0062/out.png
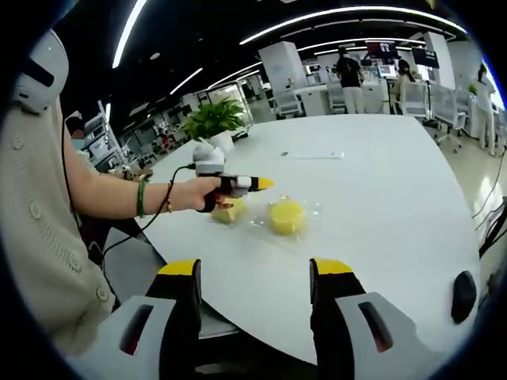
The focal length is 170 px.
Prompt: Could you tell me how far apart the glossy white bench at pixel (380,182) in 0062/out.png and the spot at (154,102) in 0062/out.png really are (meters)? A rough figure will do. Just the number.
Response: 6.8

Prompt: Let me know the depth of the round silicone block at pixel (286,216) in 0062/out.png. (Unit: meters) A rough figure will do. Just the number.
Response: 0.4

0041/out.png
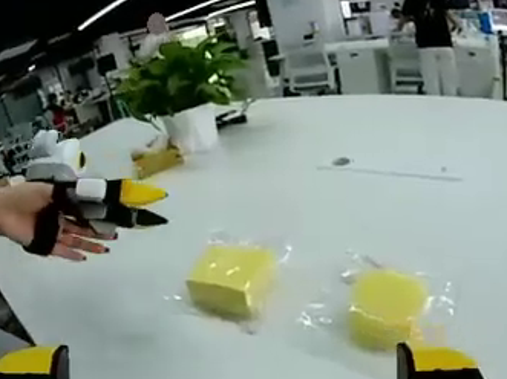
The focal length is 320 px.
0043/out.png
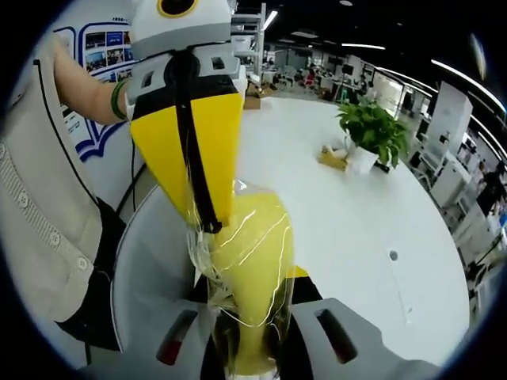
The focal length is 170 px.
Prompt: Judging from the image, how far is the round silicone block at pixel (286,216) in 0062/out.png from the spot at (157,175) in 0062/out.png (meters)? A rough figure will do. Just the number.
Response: 1.3

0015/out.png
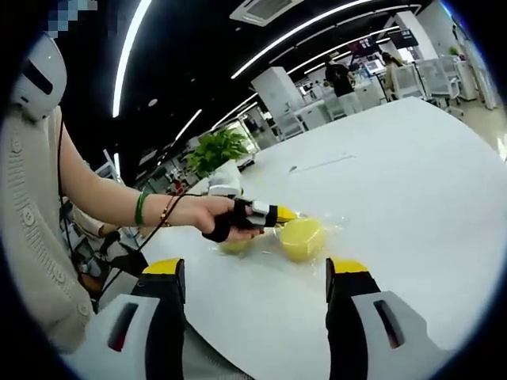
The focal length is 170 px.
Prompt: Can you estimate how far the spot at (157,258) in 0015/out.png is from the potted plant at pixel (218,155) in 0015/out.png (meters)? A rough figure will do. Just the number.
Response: 0.6

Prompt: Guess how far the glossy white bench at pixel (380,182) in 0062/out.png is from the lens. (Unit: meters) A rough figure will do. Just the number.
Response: 0.4

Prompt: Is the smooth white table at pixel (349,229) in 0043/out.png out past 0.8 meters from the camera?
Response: Nope

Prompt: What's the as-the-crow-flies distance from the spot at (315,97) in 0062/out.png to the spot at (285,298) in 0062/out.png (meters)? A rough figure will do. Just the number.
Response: 3.3

